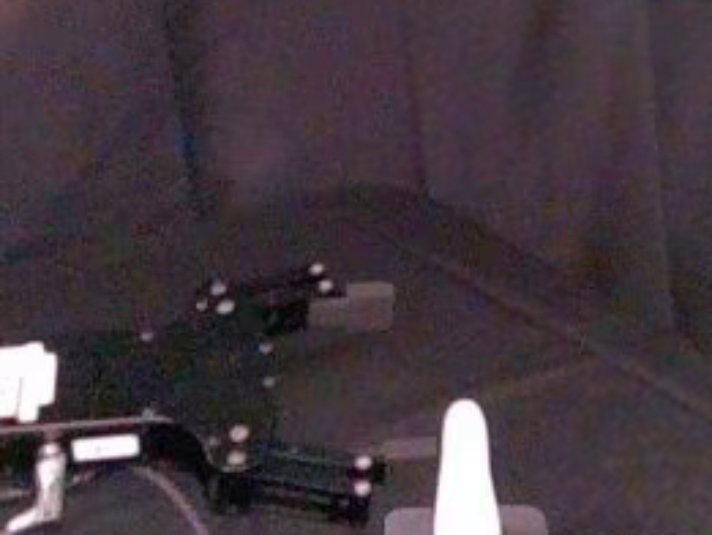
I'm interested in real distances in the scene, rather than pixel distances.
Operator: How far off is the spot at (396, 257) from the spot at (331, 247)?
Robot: I get 0.055m.
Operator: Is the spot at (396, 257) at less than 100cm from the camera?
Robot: yes
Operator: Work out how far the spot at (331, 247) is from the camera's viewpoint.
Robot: Looks like 0.815m.
